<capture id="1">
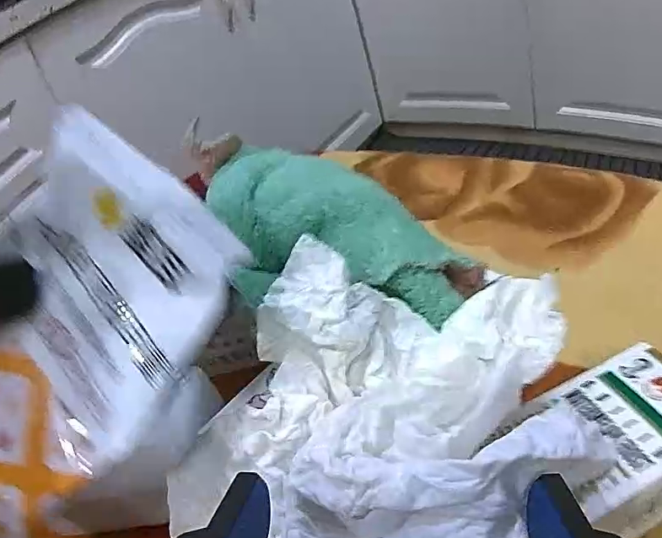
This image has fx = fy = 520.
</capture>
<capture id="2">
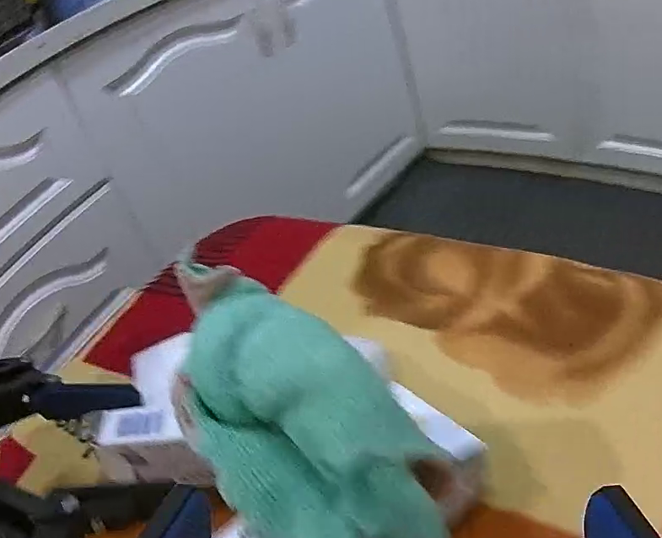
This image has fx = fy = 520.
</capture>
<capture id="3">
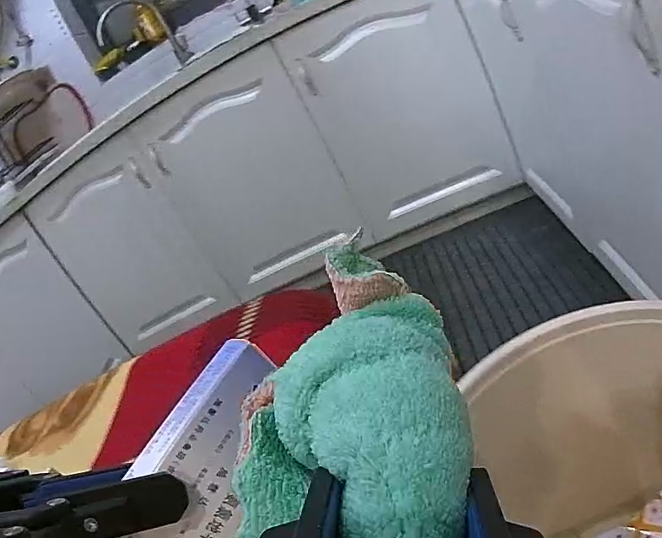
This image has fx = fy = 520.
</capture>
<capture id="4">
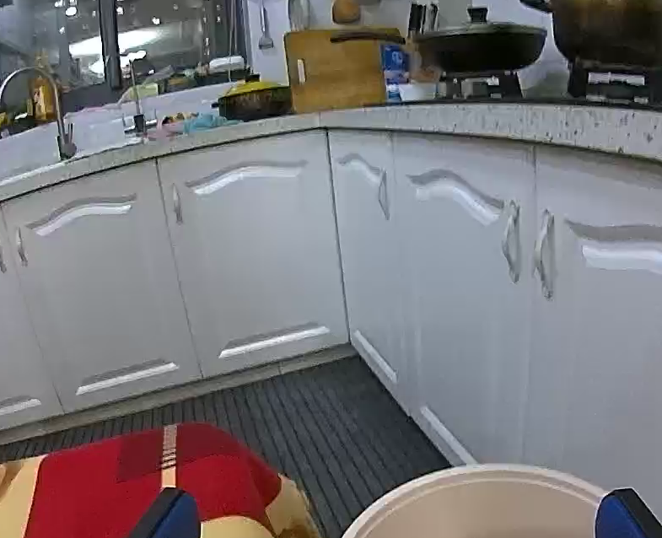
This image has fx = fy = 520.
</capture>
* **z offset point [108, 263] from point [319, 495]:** 11.8 in.
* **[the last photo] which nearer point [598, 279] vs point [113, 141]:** Point [598, 279].
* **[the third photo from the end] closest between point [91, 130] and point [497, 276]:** Point [497, 276].
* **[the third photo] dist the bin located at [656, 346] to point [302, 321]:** 10.2 in.
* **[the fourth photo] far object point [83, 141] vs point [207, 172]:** Point [83, 141].
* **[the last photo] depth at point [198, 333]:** 58.4 in.
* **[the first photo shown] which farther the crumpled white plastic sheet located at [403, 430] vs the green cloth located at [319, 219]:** The green cloth.
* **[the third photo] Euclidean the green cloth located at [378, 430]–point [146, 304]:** 64.6 in.
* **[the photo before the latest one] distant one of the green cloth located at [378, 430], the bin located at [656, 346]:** The bin.
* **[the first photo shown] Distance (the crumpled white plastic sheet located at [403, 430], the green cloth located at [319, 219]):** 2.9 in.
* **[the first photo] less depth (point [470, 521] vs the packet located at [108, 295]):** Point [470, 521].
